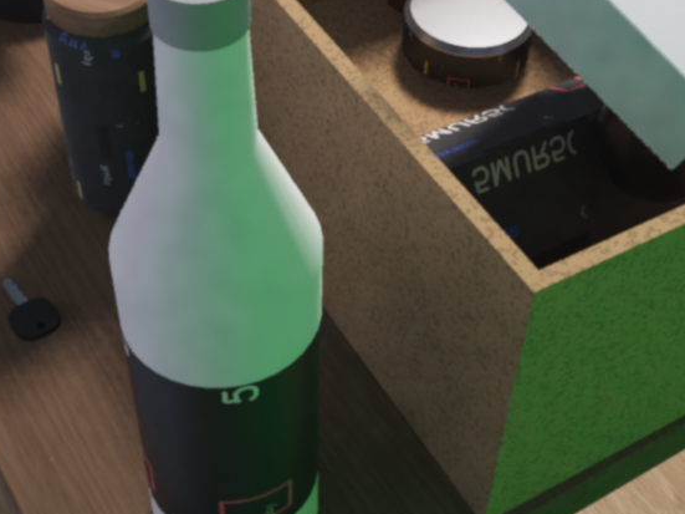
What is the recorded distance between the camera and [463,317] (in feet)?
1.682

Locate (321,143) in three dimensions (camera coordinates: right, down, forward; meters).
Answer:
(-0.010, -0.054, 0.581)

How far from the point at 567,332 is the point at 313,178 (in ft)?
0.570

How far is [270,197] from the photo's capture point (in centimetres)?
40.8

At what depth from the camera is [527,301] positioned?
0.457 metres

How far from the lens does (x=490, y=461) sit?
0.542 metres

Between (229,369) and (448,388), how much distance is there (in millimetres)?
150

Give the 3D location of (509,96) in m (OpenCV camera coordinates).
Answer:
(0.108, -0.104, 0.783)

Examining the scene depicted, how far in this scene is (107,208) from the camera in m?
0.693

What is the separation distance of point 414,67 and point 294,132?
205 millimetres

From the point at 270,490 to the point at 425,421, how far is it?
4.53 inches

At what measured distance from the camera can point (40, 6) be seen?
80.9 centimetres

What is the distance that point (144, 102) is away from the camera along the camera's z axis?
0.643 meters

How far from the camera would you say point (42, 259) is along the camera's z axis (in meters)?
0.682

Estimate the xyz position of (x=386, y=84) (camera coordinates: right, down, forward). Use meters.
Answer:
(0.028, -0.112, 0.787)

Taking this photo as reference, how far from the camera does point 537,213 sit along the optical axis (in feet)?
2.060
